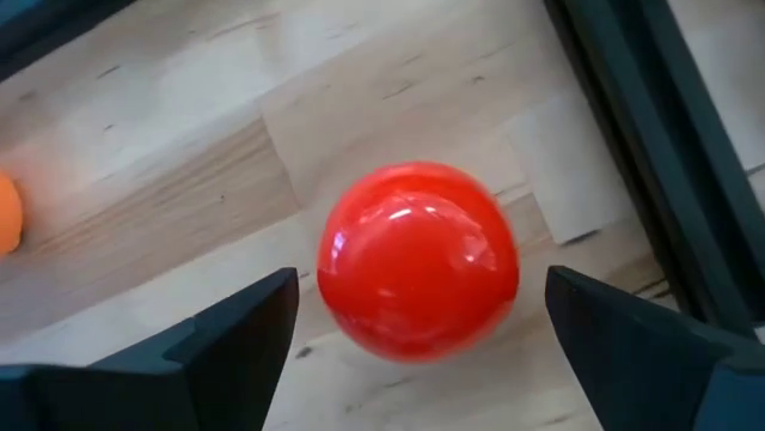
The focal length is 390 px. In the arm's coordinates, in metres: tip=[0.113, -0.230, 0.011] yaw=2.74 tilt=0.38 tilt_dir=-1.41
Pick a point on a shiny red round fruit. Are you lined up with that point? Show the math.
Shiny red round fruit: at (417, 260)
Where the gripper would land: (425, 284)
Offset right in the picture: about 0.000 m
Offset up in the picture: about 0.009 m
Picture right, in the arm's axes = (cos(yaw), sin(yaw)) = (cos(2.74), sin(2.74)) = (-0.920, 0.391)
Picture up, in the arm's axes = (-sin(yaw), cos(yaw)) = (-0.391, -0.920)
Move = offset right * picture right + offset up * picture up = 0.000 * (-0.920, 0.391) + 0.009 * (-0.391, -0.920) = (-0.004, -0.008) m
New position = tip + move = (0.113, -0.230) + (-0.004, -0.008) = (0.109, -0.238) m
Length of the move = sqrt((-0.004)^2 + (-0.008)^2) = 0.009 m
Lined up (within 0.02 m)? 0.009 < 0.02, so yes
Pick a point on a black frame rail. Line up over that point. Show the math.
Black frame rail: at (647, 132)
Where the gripper would land: (425, 284)
Offset right in the picture: about 0.059 m
Offset up in the picture: about 0.042 m
Picture right, in the arm's axes = (cos(yaw), sin(yaw)) = (cos(2.74), sin(2.74)) = (-0.920, 0.391)
Picture up, in the arm's axes = (-sin(yaw), cos(yaw)) = (-0.391, -0.920)
Move = offset right * picture right + offset up * picture up = 0.059 * (-0.920, 0.391) + 0.042 * (-0.391, -0.920) = (-0.071, -0.016) m
New position = tip + move = (0.113, -0.230) + (-0.071, -0.016) = (0.042, -0.246) m
Length of the move = sqrt((-0.071)^2 + (-0.016)^2) = 0.073 m
Lined up already (within 0.02 m)? 0.073 >= 0.02, so no
